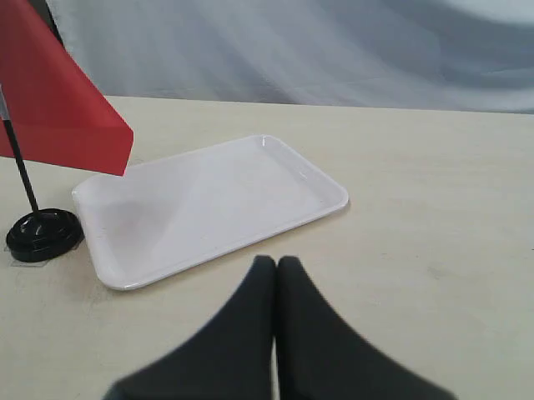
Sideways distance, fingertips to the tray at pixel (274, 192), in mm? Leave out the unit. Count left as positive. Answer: -12
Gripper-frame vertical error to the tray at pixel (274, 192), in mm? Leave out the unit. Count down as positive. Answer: +100
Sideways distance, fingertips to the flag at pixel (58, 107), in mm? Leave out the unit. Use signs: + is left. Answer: +167
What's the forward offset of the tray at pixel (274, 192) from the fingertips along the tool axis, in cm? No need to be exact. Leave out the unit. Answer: 33
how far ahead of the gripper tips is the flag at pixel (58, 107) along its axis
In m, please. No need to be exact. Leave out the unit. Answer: 0.24
